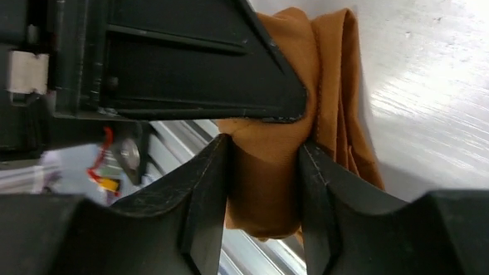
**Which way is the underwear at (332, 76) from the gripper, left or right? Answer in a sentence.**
Measured against the claw, the underwear at (332, 76) lies right.

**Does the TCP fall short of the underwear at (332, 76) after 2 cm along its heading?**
No

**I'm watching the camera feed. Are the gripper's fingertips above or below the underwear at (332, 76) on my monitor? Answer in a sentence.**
In the image, the gripper's fingertips are below the underwear at (332, 76).

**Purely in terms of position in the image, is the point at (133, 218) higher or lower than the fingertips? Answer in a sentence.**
In the image, the point at (133, 218) appears lower than the fingertips.

